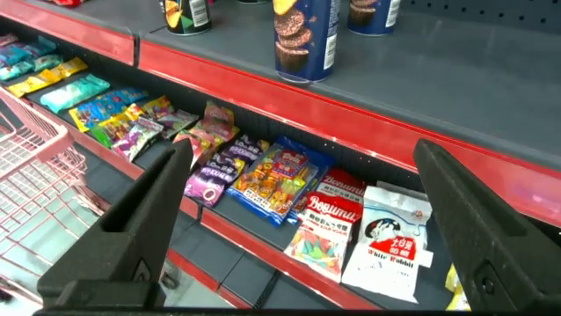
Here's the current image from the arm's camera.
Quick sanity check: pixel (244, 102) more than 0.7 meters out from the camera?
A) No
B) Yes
A)
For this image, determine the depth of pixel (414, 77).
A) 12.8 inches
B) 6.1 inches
A)
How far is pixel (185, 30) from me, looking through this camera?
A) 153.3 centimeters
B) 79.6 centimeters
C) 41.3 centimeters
C)
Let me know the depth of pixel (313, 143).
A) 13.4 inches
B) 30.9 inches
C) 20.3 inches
B)
